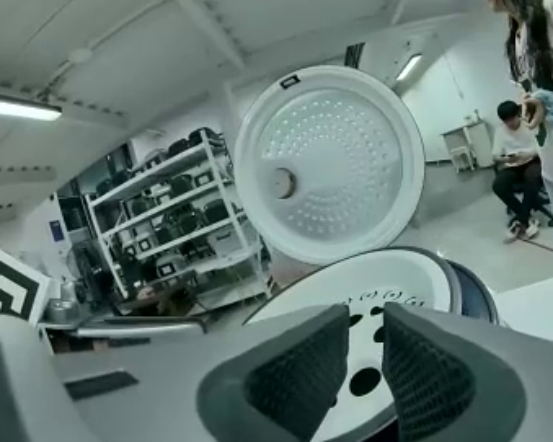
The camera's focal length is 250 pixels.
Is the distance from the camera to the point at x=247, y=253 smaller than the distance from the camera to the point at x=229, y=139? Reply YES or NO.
YES.

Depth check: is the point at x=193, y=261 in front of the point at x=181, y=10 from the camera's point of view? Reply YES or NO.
NO.

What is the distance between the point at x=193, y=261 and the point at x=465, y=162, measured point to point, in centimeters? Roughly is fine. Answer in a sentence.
It's about 432 cm.

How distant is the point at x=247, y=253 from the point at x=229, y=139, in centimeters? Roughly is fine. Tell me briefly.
Around 147 cm, point to point.

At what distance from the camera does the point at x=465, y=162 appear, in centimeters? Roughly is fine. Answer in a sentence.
I'd say 300 cm.

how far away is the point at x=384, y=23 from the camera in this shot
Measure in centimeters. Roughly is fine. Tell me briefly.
Close to 235 cm.

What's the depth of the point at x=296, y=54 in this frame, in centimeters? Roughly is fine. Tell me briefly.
About 273 cm.

